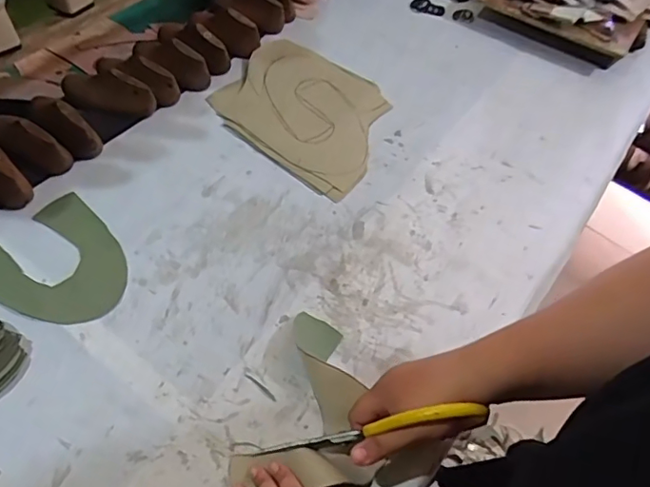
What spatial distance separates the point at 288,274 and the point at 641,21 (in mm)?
759

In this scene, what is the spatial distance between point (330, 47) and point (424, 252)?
0.388 meters

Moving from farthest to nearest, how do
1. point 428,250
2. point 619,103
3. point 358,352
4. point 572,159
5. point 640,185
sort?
1. point 640,185
2. point 619,103
3. point 572,159
4. point 428,250
5. point 358,352

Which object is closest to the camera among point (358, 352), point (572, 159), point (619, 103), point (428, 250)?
point (358, 352)

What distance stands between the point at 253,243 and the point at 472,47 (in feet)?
1.724

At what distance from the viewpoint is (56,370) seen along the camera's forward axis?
524 millimetres

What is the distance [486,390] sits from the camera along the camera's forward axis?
0.435 m

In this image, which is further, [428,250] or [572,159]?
[572,159]

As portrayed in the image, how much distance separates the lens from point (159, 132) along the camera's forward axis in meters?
0.744

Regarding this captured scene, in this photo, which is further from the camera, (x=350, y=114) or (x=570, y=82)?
(x=570, y=82)

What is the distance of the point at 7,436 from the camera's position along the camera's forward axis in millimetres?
482

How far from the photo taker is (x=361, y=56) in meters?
0.843

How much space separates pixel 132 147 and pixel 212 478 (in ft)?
1.472

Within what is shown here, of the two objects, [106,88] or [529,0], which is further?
[529,0]

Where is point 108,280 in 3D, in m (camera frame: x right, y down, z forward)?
(-0.245, 0.041, 0.587)

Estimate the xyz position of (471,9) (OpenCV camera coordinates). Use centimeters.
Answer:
(25.3, -40.7, 94.1)

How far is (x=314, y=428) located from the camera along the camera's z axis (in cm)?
52.2

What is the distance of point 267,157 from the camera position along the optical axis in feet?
2.369

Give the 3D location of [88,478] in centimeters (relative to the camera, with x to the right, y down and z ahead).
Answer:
(-21.6, 21.4, 47.1)

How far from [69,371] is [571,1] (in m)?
0.907

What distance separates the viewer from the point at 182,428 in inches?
19.96

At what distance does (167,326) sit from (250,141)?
11.58 inches

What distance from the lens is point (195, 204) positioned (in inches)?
26.21
